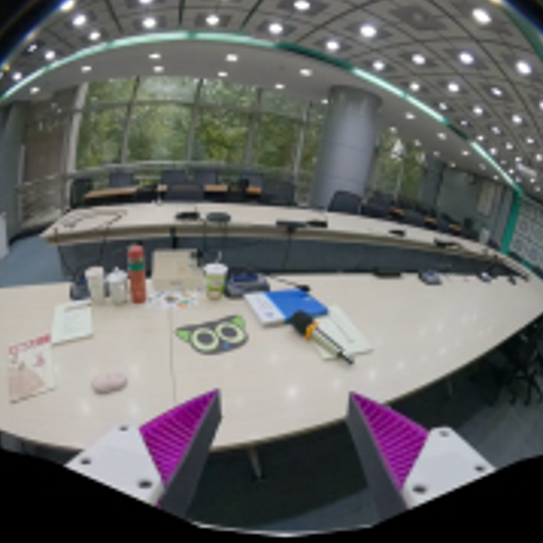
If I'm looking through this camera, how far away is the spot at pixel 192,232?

About 2.1 m

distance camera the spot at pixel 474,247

About 4.0 m

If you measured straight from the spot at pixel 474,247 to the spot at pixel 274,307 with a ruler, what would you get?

About 5.0 m

